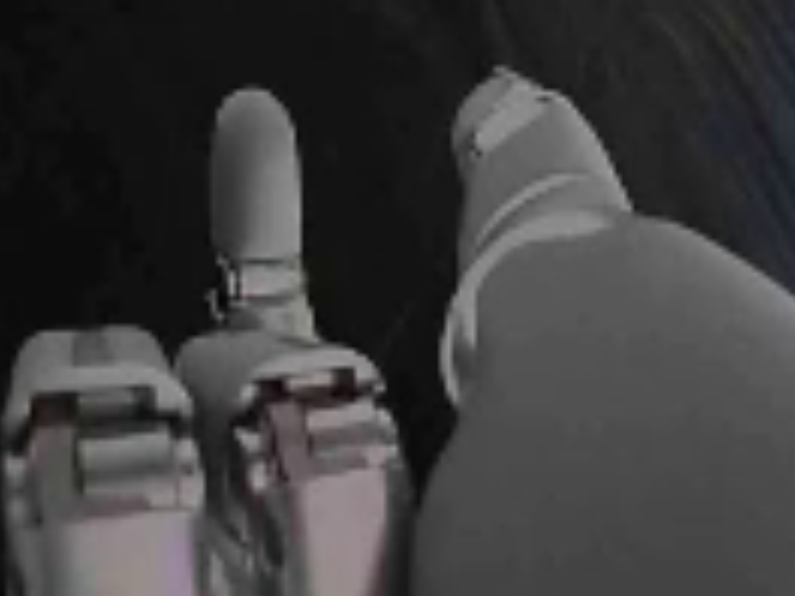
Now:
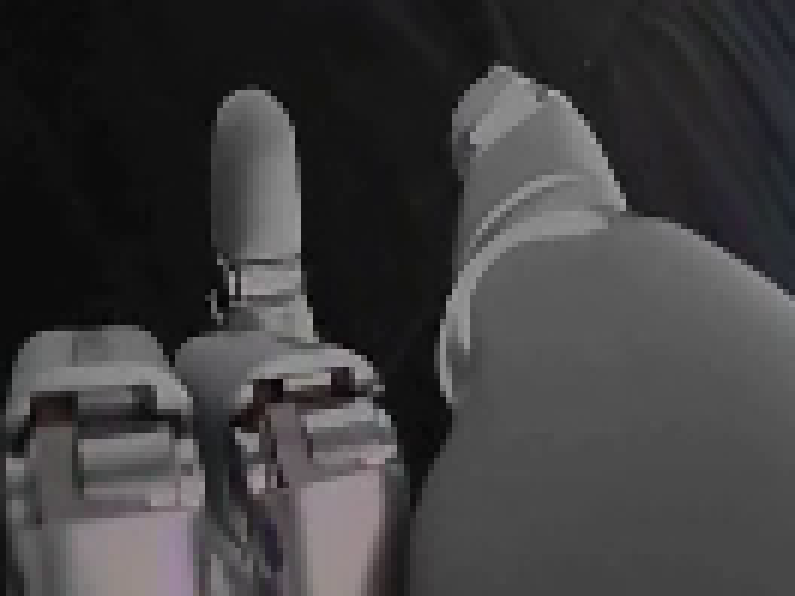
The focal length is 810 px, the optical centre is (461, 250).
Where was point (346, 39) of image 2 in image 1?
[339, 27]
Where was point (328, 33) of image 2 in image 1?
[321, 20]
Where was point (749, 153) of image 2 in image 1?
[743, 153]
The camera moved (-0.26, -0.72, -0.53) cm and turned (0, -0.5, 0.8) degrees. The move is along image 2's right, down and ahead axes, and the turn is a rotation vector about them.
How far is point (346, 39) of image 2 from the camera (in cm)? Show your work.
Match in image 1: (339, 27)
Lens distortion: too large to triangulate
Depth by eye ≈ 86.9 cm
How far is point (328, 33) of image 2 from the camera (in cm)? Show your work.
Match in image 1: (321, 20)
Lens distortion: too large to triangulate
Depth by eye ≈ 84.8 cm
